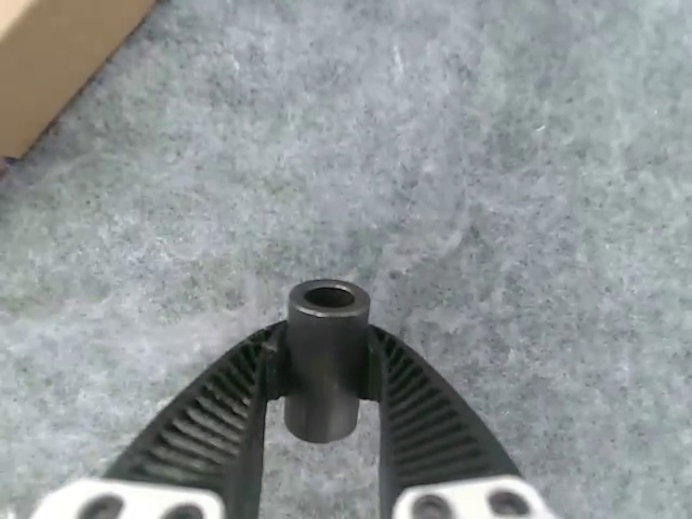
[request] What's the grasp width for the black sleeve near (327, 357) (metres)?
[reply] Best guess: 0.019 metres.
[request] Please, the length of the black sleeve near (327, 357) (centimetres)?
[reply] 4.0 centimetres.
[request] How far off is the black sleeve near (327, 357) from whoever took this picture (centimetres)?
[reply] It's 11.3 centimetres away.
